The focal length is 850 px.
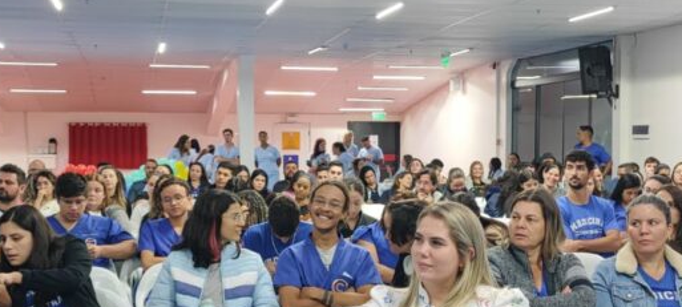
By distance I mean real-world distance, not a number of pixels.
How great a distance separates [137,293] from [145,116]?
1780 cm

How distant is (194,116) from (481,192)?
1171 centimetres

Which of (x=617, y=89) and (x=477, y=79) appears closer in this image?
(x=617, y=89)

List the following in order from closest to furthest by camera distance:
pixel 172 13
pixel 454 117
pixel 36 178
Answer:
pixel 36 178 < pixel 172 13 < pixel 454 117

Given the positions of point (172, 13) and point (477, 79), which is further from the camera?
point (477, 79)

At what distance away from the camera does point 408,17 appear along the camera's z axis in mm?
10597

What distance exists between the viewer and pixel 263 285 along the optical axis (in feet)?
12.3

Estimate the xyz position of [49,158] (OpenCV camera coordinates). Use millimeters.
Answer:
(-7082, 138, 20756)

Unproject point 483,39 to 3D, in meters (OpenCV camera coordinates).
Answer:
(2.12, -1.69, 12.78)

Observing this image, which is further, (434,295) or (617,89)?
(617,89)

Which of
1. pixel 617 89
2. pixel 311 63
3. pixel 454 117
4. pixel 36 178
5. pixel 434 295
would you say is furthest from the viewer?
pixel 454 117

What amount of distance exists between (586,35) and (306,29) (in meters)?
4.08

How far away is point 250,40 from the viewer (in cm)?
1247

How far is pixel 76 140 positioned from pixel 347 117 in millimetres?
6881

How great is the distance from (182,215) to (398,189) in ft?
10.2

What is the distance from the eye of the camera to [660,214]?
10.8 feet

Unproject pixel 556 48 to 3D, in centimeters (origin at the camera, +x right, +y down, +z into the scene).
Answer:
(349, -169, 1391)

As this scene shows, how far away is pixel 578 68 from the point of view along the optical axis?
13738 millimetres

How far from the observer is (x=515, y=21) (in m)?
11.0

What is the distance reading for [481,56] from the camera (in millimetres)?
15059

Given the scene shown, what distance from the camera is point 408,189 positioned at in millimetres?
7498

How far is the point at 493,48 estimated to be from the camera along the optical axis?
13956 mm

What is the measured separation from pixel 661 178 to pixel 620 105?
633cm
